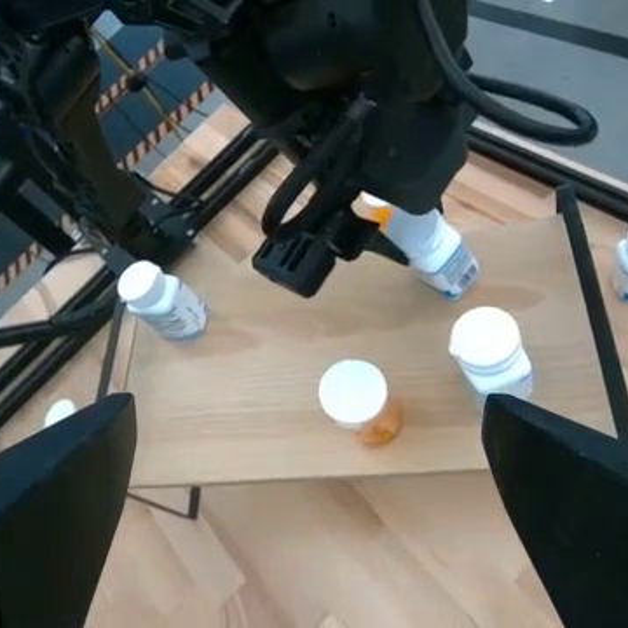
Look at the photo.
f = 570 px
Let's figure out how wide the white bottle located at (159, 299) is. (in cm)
~4.5 centimeters.

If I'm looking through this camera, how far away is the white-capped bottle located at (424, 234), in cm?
~38.2 centimeters.

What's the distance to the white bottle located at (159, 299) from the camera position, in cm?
~48.9 centimeters.

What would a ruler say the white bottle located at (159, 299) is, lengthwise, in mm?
~93 millimeters.

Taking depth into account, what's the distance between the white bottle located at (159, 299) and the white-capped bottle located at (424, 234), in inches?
~9.0 inches.

